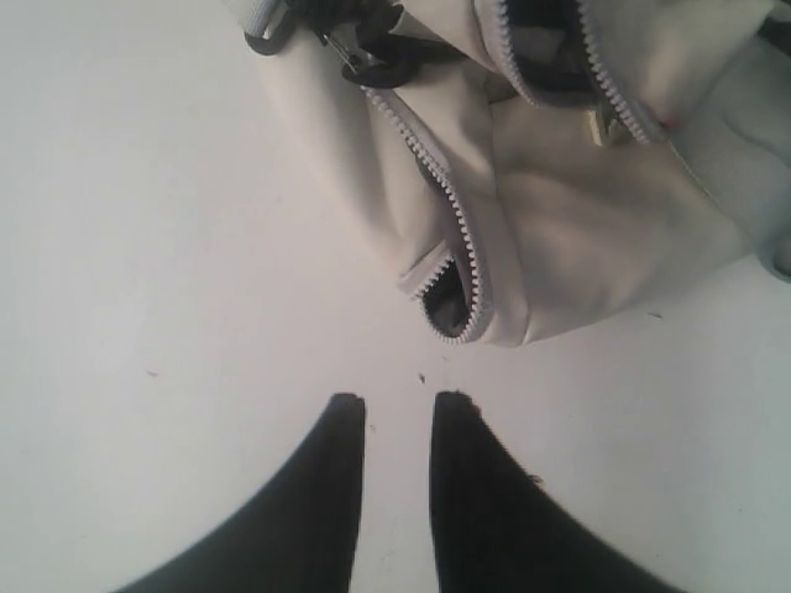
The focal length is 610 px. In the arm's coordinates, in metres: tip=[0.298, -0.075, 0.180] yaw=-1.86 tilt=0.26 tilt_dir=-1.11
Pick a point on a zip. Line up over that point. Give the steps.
Zip: pixel (478, 305)
Spot straight below the gripper: (327, 269)
Offset right in the picture ≈ 0.052 m
Offset up in the picture ≈ -0.002 m
Picture right, in the arm's axes = (cos(yaw), sin(yaw)) = (cos(-1.86), sin(-1.86)) = (-0.285, -0.958)
Picture up, in the arm's axes = (-sin(yaw), cos(yaw)) = (0.958, -0.285)
Move = offset right × picture right + offset up × picture up = 0.052 × (-0.285, -0.958) + (-0.002) × (0.958, -0.285) = (-0.017, -0.049) m
Goal = tip + move = (0.298, -0.075) + (-0.017, -0.049) = (0.281, -0.124) m
Length of the move = √((-0.017)² + (-0.049)²) = 0.052 m
Lined up already (within 0.02 m)? 0.052 ≥ 0.02, so no
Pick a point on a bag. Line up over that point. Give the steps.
Bag: pixel (545, 163)
Spot straight below the gripper: (327, 269)
Offset right in the picture ≈ 0.092 m
Offset up in the picture ≈ 0.050 m
Picture right, in the arm's axes = (cos(yaw), sin(yaw)) = (cos(-1.86), sin(-1.86)) = (-0.285, -0.958)
Picture up, in the arm's axes = (-sin(yaw), cos(yaw)) = (0.958, -0.285)
Move = offset right × picture right + offset up × picture up = 0.092 × (-0.285, -0.958) + 0.050 × (0.958, -0.285) = (0.022, -0.102) m
Goal = tip + move = (0.298, -0.075) + (0.022, -0.102) = (0.320, -0.177) m
Length of the move = √(0.022² + (-0.102)²) = 0.104 m
Lined up already (within 0.02 m)? 0.104 ≥ 0.02, so no
